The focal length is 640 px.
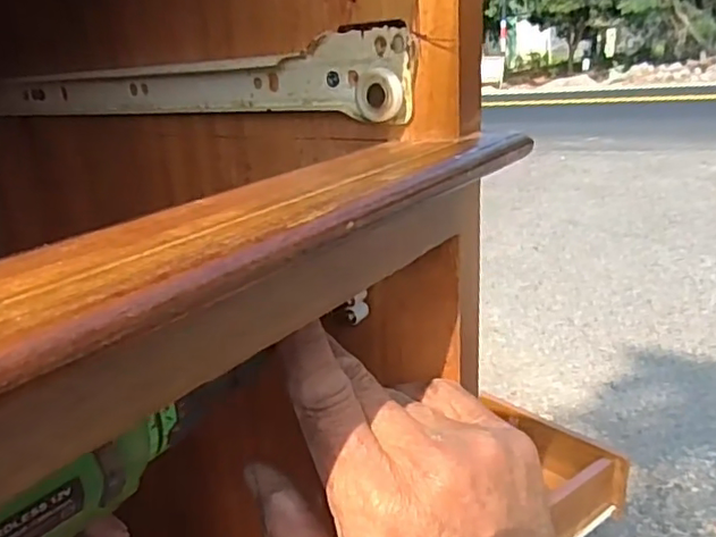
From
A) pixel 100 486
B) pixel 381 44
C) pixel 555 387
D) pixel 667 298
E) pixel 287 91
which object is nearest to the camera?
pixel 100 486

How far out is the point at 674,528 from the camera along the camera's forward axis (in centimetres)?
138.8

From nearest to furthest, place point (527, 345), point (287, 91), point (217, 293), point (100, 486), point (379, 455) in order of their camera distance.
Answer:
1. point (217, 293)
2. point (100, 486)
3. point (379, 455)
4. point (287, 91)
5. point (527, 345)

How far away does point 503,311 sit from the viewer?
264.3 centimetres

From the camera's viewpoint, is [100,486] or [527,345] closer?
[100,486]

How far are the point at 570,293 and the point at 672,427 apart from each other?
109.9 centimetres

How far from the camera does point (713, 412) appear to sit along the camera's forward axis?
6.118 ft

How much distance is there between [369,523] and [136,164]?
23.4 cm

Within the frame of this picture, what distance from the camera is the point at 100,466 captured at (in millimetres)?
164

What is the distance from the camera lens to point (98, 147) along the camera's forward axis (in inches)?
13.98

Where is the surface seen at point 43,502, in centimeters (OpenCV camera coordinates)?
(-7.8, 5.8, 15.2)

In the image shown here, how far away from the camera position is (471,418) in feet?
0.797

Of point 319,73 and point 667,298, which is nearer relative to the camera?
point 319,73

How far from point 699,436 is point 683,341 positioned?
2.120 ft

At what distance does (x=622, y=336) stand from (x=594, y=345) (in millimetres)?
136

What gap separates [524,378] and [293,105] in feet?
6.503

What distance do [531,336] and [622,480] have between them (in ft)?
4.479

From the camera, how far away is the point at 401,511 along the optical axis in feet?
0.637

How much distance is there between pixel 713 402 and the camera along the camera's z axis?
6.295 ft

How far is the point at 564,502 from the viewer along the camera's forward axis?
3.316ft

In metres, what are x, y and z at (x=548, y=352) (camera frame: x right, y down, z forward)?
(0.666, 0.297, 2.282)

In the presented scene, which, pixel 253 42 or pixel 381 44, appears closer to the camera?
pixel 381 44

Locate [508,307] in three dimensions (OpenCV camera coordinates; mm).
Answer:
(623, 162, 2697)
